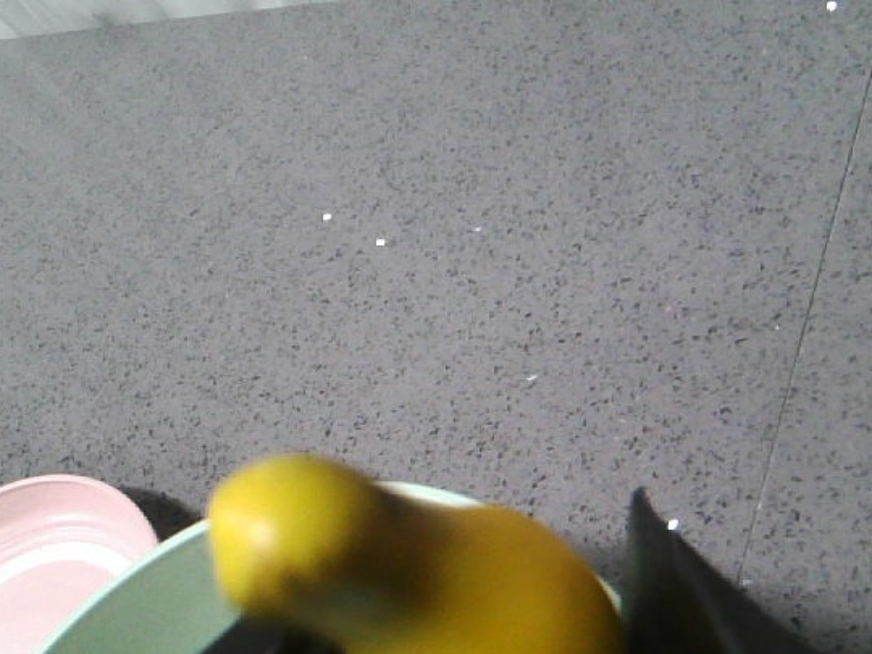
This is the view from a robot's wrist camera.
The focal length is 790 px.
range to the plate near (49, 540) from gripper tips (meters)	0.298
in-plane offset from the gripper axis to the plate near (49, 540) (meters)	left: 0.188, then down: 0.119
